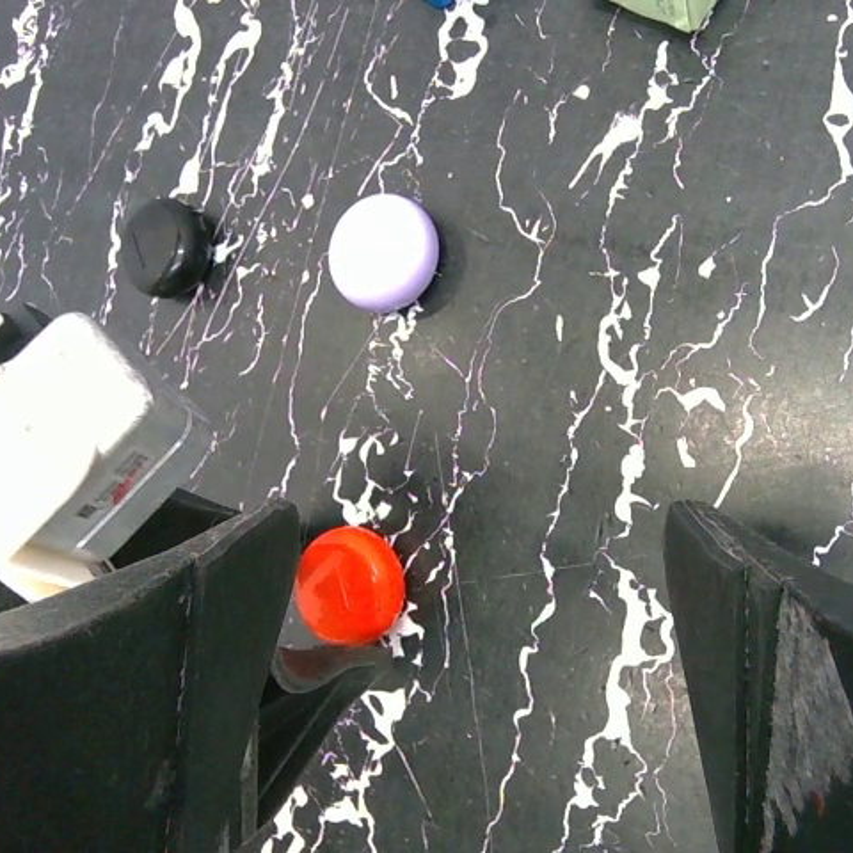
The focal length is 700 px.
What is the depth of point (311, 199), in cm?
32.6
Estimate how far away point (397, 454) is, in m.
0.299
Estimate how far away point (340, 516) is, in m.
0.308
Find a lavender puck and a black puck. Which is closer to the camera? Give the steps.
Lavender puck: pixel (384, 253), depth ≈ 28.6 cm
Black puck: pixel (169, 247), depth ≈ 33.2 cm
Depths: 28.6 < 33.2
Closer: lavender puck
